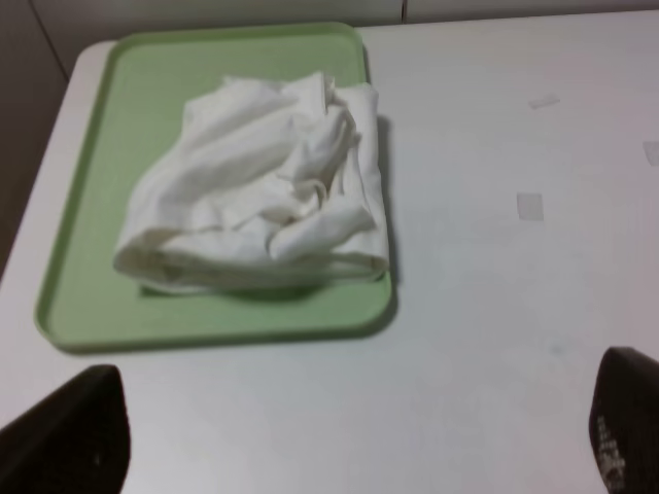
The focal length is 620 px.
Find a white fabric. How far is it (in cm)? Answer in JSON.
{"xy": [264, 196], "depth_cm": 46.2}
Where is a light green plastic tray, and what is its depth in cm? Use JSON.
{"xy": [93, 309], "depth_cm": 47.6}
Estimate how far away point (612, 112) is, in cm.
57.9
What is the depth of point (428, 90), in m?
0.613
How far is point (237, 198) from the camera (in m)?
0.471
